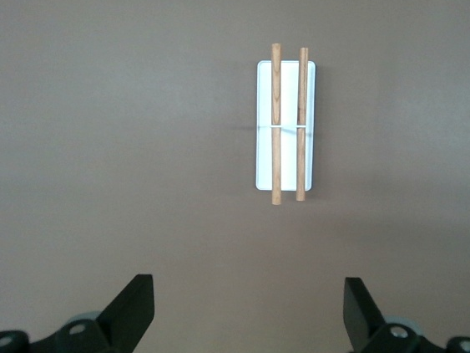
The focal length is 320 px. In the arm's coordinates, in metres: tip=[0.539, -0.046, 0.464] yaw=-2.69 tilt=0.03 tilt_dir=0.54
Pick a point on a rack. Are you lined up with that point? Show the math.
Rack: at (288, 152)
Spot straight below the gripper: (272, 184)
Error right in the image ≈ 0.030 m
Error up in the image ≈ 0.060 m
Image right, in the arm's axes = (cos(yaw), sin(yaw)) = (cos(-2.69), sin(-2.69)) = (-0.900, -0.436)
Image up, in the arm's axes = (-sin(yaw), cos(yaw)) = (0.436, -0.900)
Move = error right · image right + error up · image up = 0.030 · (-0.900, -0.436) + 0.060 · (0.436, -0.900) = (-0.001, -0.067) m
Goal = tip + move = (0.539, -0.046) + (-0.001, -0.067) = (0.538, -0.113) m
Length of the move = √((-0.001)² + (-0.067)²) = 0.067 m
Lined up (within 0.02 m)? 0.067 ≥ 0.02, so no
